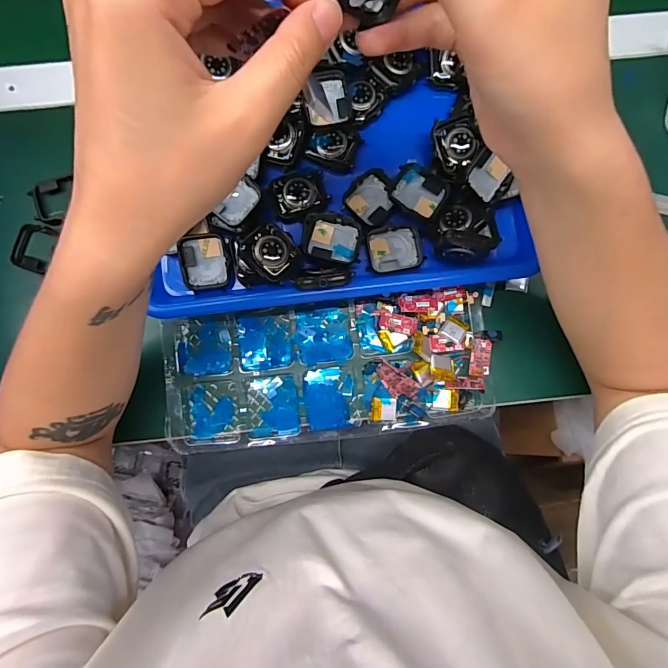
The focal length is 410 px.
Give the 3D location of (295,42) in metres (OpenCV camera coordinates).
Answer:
(-0.013, -0.100, 0.140)

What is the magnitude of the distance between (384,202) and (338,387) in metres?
0.157

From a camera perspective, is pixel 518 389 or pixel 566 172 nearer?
pixel 566 172

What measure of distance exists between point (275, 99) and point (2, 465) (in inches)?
10.02

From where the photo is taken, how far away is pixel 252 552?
279 mm

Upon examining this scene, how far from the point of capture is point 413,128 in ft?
1.099

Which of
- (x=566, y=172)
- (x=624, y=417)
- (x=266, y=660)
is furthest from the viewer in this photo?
(x=624, y=417)

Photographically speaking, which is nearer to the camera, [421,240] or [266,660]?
[266,660]

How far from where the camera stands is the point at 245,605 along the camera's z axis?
0.746ft

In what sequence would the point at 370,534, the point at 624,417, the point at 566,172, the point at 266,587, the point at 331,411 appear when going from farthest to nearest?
the point at 331,411 → the point at 370,534 → the point at 624,417 → the point at 266,587 → the point at 566,172

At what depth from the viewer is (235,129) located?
139 mm

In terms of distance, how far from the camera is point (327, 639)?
8.86 inches

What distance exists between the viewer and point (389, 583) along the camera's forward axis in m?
0.266

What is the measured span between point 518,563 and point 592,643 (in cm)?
6.2

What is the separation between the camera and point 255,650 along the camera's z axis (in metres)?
0.211

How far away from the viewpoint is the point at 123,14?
11.3 centimetres

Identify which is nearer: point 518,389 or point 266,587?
point 266,587

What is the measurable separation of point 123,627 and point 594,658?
0.235 m

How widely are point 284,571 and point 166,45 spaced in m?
0.267

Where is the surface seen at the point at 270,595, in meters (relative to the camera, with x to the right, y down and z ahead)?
(-0.037, 0.151, 0.238)

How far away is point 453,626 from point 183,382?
0.825ft

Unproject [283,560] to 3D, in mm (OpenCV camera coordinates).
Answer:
(-32, 144, 262)

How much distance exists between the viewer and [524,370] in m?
0.349
